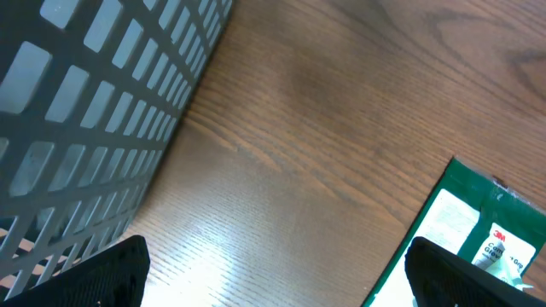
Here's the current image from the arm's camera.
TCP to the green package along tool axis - 18.6 centimetres
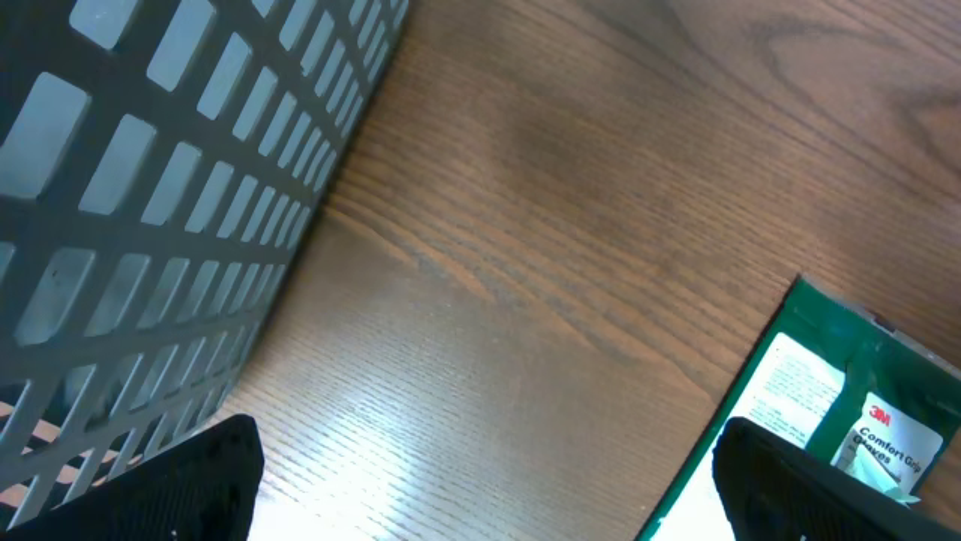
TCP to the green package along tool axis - 18.6 centimetres
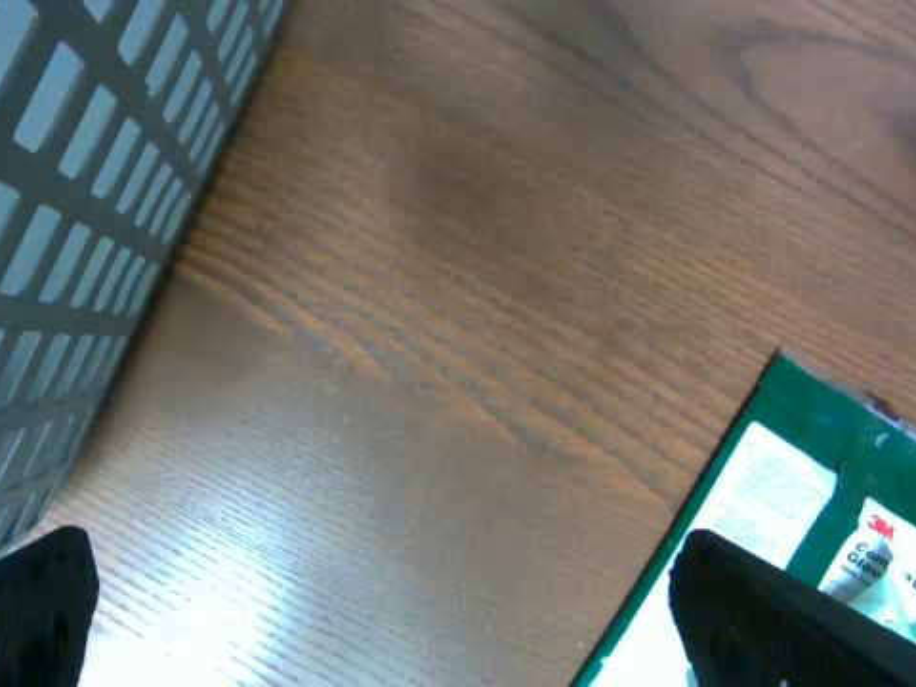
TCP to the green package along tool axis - 18.6 centimetres
